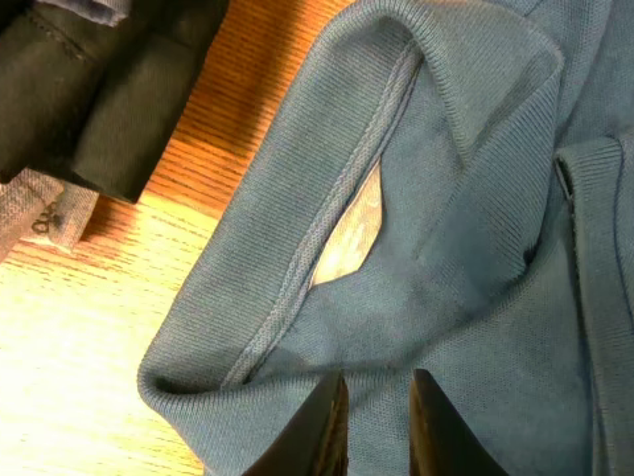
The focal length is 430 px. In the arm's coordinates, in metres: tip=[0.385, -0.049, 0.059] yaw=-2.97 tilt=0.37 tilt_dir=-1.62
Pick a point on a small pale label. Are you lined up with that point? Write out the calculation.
Small pale label: pixel (353, 236)
Where the gripper would land: (364, 312)
Gap right in the image ~ -0.004 m
Gap up in the image ~ 0.029 m
Image right, in the arm's axes = (cos(yaw), sin(yaw)) = (cos(-2.97), sin(-2.97)) = (-0.985, -0.171)
Image up, in the arm's axes = (-sin(yaw), cos(yaw)) = (0.171, -0.985)
Move = gap right * image right + gap up * image up = -0.004 * (-0.985, -0.171) + 0.029 * (0.171, -0.985) = (0.009, -0.028) m
New position = tip + move = (0.385, -0.049) + (0.009, -0.028) = (0.394, -0.077) m
Distance to move = sqrt(0.009**2 + (-0.028)**2) = 0.029 m
Lined up (within 0.02 m)? 0.029 >= 0.02, so no
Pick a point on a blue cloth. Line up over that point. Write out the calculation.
Blue cloth: pixel (580, 277)
Where the gripper would land: (364, 312)
Gap right in the image ~ 0.076 m
Gap up in the image ~ 0.015 m
Image right, in the arm's axes = (cos(yaw), sin(yaw)) = (cos(-2.97), sin(-2.97)) = (-0.985, -0.171)
Image up, in the arm's axes = (-sin(yaw), cos(yaw)) = (0.171, -0.985)
Move = gap right * image right + gap up * image up = 0.076 * (-0.985, -0.171) + 0.015 * (0.171, -0.985) = (-0.072, -0.028) m
New position = tip + move = (0.385, -0.049) + (-0.072, -0.028) = (0.313, -0.077) m
Distance to move = sqrt((-0.072)**2 + (-0.028)**2) = 0.077 m
Lined up already (within 0.02 m)? 0.077 >= 0.02, so no
